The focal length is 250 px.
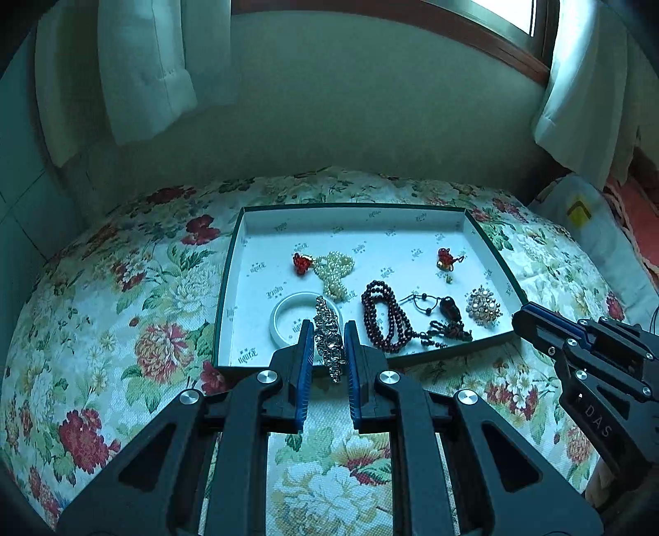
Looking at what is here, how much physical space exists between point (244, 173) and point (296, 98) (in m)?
0.185

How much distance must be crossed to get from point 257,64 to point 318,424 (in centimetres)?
55.2

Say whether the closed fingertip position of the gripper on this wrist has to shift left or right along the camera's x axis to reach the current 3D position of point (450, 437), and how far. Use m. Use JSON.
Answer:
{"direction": "right", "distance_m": 0.039}

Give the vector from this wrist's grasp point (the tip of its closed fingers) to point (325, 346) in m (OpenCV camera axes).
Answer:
(-0.002, 0.005, -0.009)

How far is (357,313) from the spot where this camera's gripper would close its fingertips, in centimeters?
12.6

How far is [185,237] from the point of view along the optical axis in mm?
333

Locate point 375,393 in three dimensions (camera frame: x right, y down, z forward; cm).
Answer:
(1.5, 4.2, 7.5)

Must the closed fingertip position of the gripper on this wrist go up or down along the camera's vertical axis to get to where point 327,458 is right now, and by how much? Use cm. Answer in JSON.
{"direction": "down", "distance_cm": 11.6}

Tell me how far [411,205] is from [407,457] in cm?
33.4

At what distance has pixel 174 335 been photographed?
21.6cm

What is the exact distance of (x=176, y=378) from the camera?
0.188m

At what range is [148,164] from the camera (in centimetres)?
41.9

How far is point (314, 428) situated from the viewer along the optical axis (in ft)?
0.572

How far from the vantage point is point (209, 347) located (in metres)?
0.215

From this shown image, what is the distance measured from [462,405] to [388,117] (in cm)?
55.3

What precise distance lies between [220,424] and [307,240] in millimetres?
272

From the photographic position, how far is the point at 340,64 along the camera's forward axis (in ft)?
1.238

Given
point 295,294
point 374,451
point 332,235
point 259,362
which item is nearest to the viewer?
point 374,451

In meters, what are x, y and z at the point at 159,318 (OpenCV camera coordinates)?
(-0.185, 0.058, 0.228)

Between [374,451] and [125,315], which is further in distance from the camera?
[125,315]

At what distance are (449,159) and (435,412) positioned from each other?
64.2 cm

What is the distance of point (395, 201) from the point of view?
1.363ft

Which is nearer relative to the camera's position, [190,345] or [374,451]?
[374,451]

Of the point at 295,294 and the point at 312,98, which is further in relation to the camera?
the point at 312,98

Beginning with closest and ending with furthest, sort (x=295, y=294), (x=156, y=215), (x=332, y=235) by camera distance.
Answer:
(x=295, y=294), (x=332, y=235), (x=156, y=215)

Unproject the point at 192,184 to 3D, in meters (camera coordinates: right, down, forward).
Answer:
(-0.286, -0.170, 0.456)

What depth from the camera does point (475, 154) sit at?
0.547 m
